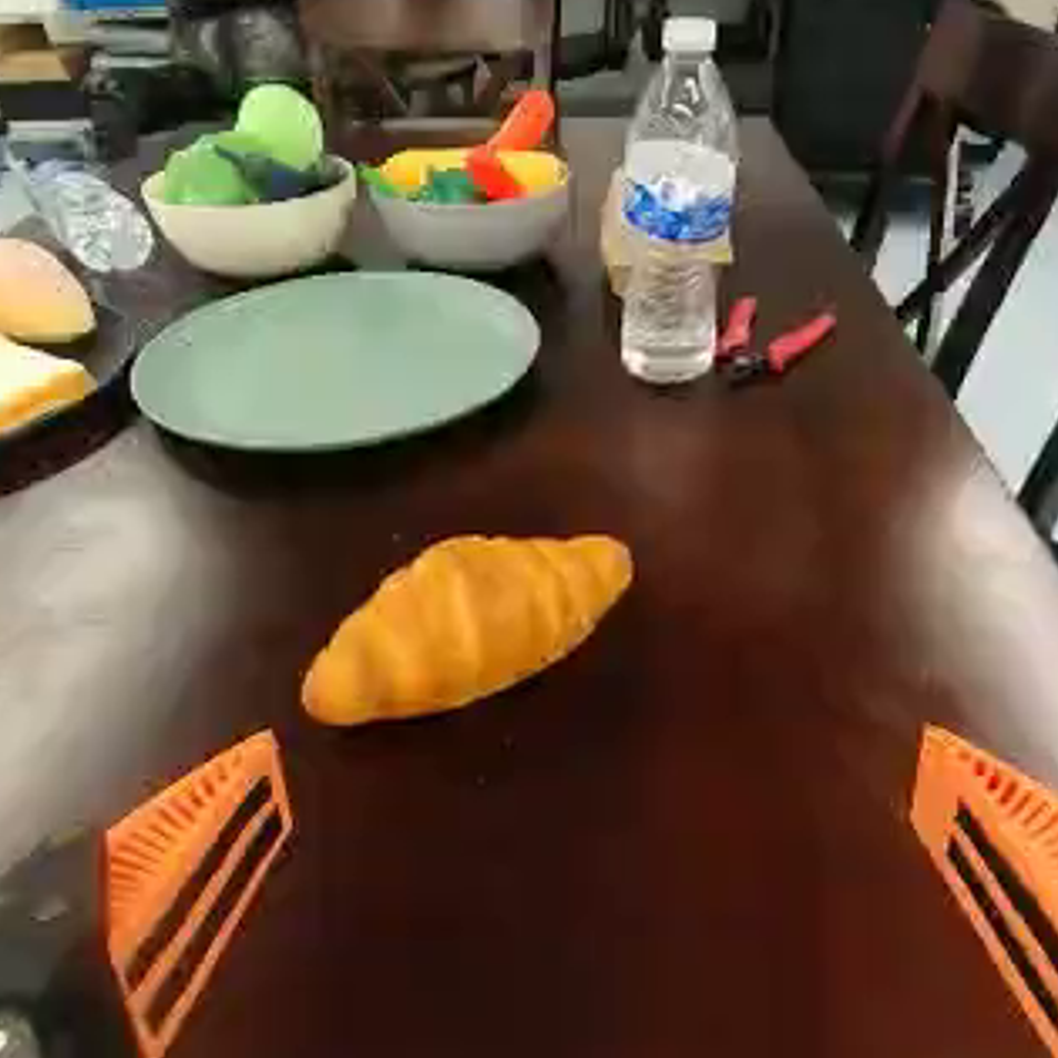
If a spotlight sweeping sideways lit the croissant first and then the bottle at pixel <683, 139>, which way was it moving, right or left? -> Right
To protect a centred gripper from the bowl at pixel <250, 240>, on which side should a bumper pad go, left or right? -> Left
If the bottle at pixel <683, 139> were spun around to face directly toward the croissant, which side of the picture would it be facing, left or right? -> Left
If you cropped rows off the top of the photo one at a time, which of the croissant or the bottle at pixel <683, 139> would disappear first? -> The bottle
